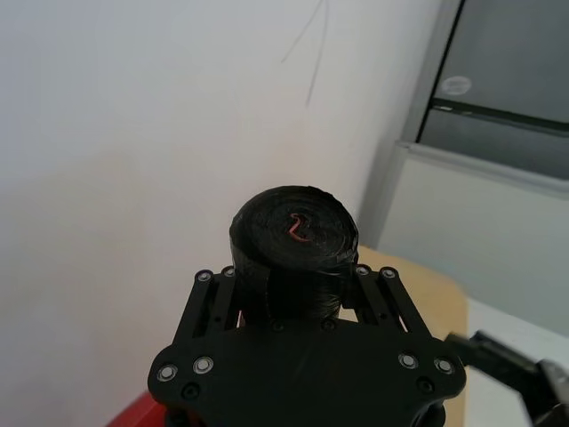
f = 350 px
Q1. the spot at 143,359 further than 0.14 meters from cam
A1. yes

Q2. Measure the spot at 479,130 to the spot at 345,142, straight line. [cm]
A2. 83.8 centimeters

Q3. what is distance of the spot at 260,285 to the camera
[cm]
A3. 13.6 centimeters

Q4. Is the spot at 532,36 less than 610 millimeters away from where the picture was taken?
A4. no

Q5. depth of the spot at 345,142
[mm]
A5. 596 millimeters

